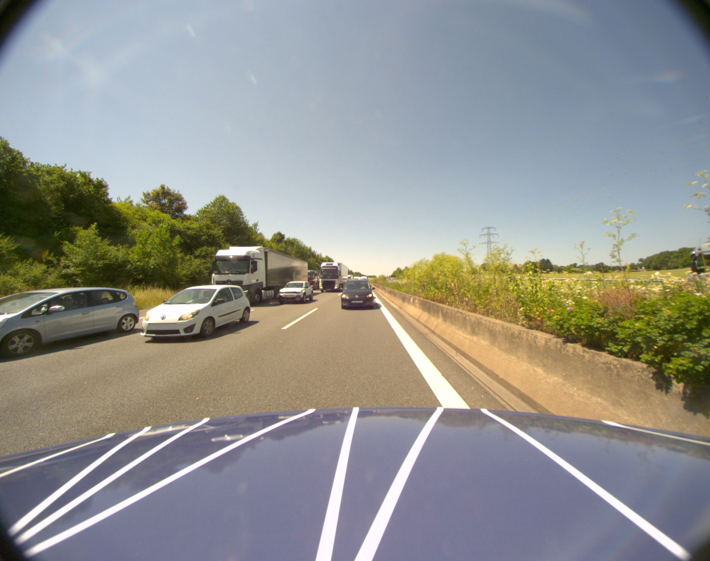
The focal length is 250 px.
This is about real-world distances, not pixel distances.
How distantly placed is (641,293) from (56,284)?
23689mm

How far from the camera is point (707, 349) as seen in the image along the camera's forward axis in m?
1.83

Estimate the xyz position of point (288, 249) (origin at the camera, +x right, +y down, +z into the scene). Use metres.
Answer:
(-17.65, -8.71, 64.91)

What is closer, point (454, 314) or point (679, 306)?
point (679, 306)

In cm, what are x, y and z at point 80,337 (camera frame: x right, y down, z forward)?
(-745, 147, 673)

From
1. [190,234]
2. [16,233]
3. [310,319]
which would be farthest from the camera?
[190,234]

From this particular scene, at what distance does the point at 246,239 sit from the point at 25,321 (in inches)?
1468

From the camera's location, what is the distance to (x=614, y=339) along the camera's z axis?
92.5 inches

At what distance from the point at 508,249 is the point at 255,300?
47.9 feet

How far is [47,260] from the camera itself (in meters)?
16.1

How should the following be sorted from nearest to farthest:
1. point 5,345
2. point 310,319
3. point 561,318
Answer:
point 561,318, point 5,345, point 310,319

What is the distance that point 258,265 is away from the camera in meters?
16.8

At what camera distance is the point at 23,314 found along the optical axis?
5.59 meters

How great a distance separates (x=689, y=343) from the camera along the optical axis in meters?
1.72

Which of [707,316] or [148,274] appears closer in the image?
[707,316]

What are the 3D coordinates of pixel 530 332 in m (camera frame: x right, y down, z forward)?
(2.39, 0.67, 3.42)

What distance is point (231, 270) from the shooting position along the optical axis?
15.3 meters

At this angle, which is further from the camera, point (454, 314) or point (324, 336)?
point (324, 336)

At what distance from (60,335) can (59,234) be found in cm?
1921

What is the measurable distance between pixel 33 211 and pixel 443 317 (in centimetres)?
2919

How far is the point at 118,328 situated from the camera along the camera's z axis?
7.74 m

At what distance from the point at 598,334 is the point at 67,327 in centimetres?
1057

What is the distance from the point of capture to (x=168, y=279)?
21.7m
